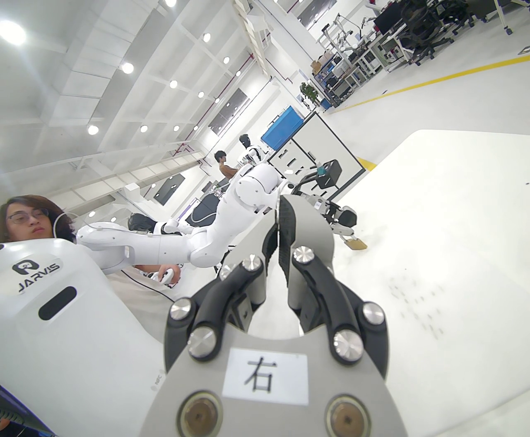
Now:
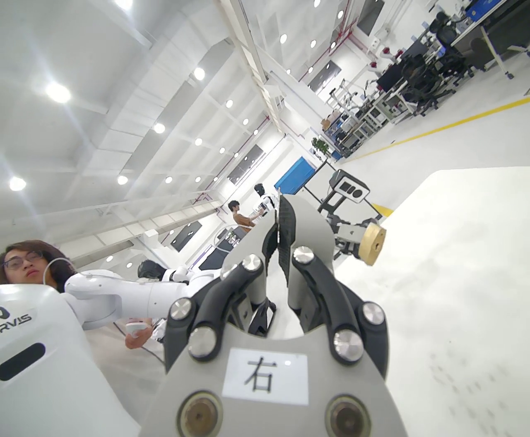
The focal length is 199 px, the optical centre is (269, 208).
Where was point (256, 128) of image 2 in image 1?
[238, 69]
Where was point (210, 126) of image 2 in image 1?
[186, 65]
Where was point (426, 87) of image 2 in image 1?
[425, 33]
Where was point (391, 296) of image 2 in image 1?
[366, 242]
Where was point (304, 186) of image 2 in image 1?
[291, 138]
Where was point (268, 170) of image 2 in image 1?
[252, 119]
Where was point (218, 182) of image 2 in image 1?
[199, 131]
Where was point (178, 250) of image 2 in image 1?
[162, 203]
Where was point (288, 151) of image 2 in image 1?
[274, 97]
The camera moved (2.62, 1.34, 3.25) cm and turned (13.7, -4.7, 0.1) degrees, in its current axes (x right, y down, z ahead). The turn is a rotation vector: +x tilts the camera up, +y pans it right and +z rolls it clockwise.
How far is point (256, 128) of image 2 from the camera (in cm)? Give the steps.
In image 1: (238, 69)
Lens distortion: small
Without the rotation = (238, 69) rotated by (-13.7, 4.7, -0.1) degrees = (257, 132)
Shift in y = 132 − 128 = 4 px, too small to triangulate
Estimated depth ≈ 680.9 cm
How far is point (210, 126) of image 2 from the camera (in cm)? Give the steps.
In image 1: (186, 65)
Lens distortion: too large to triangulate
Estimated depth ≈ 526.5 cm
